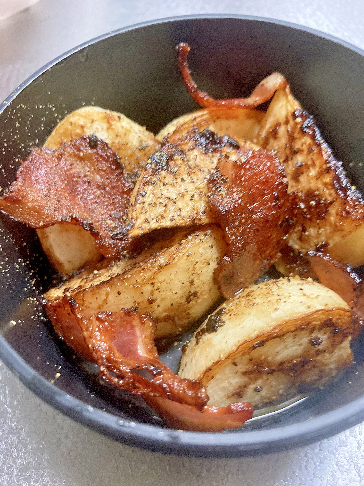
the wavy bacon slice at (162, 386) depth	120mm
point (23, 235) distance from the wavy bacon slice at (162, 386)	70mm
the cooked turnip wedge at (145, 285) depth estimate	138mm
